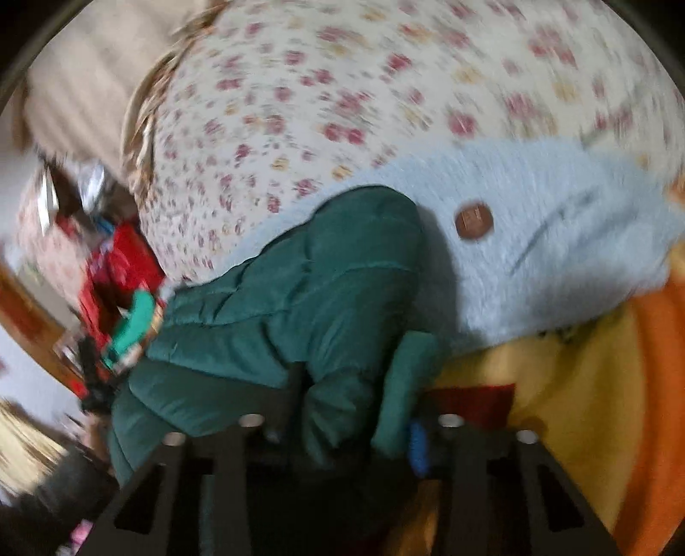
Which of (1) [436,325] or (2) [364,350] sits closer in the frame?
(2) [364,350]

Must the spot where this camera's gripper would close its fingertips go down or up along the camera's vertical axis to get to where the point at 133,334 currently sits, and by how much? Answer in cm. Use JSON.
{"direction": "down", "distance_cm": 4.8}

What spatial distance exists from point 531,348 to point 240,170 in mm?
424

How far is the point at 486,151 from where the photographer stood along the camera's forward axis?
17.0 cm

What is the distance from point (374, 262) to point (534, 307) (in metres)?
0.092

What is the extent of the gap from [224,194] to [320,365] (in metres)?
0.407

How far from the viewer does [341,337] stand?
0.116 m

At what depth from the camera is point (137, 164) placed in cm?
45.1

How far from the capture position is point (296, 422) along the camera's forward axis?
0.087 m

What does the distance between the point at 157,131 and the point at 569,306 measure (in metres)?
0.754

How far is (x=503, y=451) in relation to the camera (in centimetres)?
6.1

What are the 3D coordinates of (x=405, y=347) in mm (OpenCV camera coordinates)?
(25, 18, 105)

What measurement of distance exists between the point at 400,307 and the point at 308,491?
0.292ft

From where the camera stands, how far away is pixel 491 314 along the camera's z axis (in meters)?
0.129

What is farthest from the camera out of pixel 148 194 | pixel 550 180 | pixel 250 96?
pixel 148 194

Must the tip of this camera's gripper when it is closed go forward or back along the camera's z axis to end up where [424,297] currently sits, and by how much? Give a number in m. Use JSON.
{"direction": "forward", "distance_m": 0.029}

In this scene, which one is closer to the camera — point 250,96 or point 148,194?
point 250,96

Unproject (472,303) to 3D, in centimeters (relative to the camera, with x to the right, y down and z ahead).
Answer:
(7.2, 0.0, 13.8)

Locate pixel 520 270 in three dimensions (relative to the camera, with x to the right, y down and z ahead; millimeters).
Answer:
(100, -18, 126)

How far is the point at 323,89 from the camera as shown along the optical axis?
23.9cm

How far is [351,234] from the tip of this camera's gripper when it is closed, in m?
0.086

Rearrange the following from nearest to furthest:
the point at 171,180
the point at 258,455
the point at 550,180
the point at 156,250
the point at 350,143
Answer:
the point at 258,455, the point at 550,180, the point at 350,143, the point at 171,180, the point at 156,250

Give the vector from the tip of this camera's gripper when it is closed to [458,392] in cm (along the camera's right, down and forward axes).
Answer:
(6.1, 1.3, 0.1)

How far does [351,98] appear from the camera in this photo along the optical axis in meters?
0.232

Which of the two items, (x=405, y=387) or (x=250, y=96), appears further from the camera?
(x=250, y=96)

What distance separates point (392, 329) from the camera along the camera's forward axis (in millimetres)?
115

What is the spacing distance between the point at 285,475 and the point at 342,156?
0.293m
